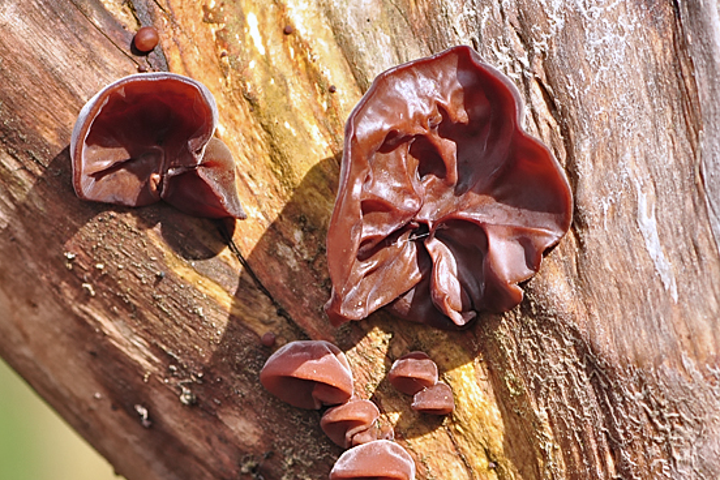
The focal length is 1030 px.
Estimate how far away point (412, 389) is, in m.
0.201
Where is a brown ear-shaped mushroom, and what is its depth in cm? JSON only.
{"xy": [441, 197], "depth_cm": 19.9}
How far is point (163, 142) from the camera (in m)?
0.208
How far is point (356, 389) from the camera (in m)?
0.204
